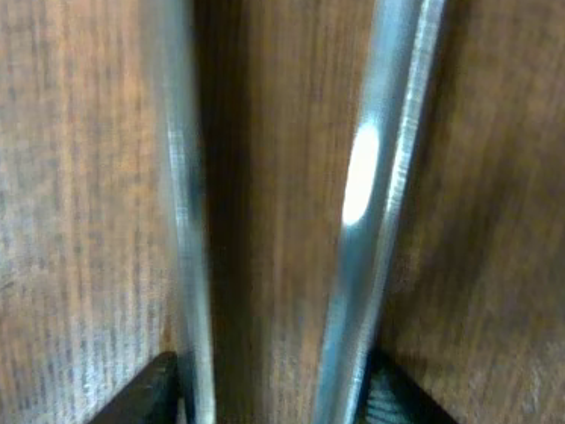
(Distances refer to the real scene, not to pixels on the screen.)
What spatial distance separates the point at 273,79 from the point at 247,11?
1.0 cm

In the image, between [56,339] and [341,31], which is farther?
[56,339]

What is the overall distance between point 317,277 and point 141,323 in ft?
0.110

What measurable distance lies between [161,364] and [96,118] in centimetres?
4.3

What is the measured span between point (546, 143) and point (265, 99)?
0.146 feet

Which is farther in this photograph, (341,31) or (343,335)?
(343,335)

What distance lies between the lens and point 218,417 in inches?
4.00

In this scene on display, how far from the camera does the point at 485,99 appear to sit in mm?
74

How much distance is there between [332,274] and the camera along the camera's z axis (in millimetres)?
87

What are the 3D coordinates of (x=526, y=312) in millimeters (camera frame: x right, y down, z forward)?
(45, 19, 92)

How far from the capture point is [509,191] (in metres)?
0.081

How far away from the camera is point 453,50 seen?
71mm

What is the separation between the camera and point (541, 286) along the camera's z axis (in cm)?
8.9

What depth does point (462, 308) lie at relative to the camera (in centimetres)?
9.1

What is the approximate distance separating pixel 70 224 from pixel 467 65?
0.068 metres

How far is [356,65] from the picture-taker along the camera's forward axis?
0.236 feet

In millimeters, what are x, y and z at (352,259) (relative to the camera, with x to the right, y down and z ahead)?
(12, 8, 86)

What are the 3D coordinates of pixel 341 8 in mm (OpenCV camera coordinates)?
(8, -29, 68)

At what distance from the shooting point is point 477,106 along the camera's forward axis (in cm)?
7.5

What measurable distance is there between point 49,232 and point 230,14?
47 millimetres
